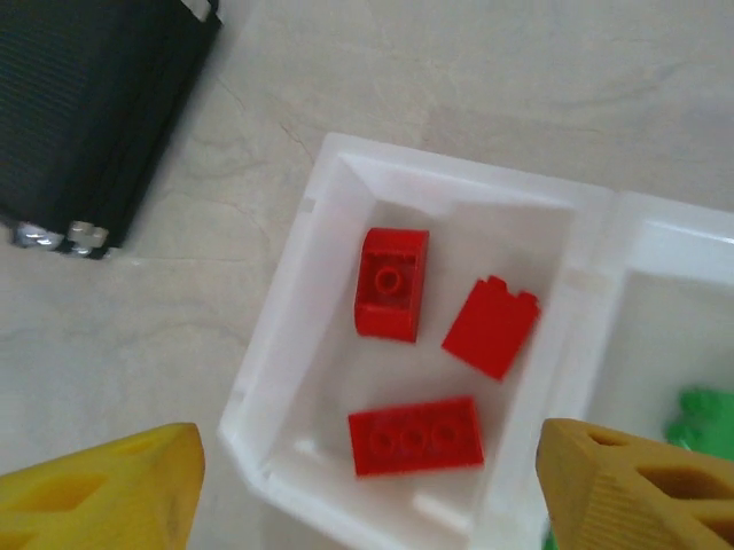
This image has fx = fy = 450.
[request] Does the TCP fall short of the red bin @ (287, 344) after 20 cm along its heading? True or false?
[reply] False.
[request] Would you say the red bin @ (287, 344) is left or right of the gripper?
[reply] That's left.
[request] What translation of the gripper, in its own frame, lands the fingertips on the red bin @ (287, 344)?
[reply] The gripper should go 3.6 cm to the left, 4.8 cm down and 10.5 cm forward.
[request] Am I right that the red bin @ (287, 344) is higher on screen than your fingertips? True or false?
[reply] True.
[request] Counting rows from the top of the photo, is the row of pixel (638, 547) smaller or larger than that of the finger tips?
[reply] The row number is larger for pixel (638, 547).
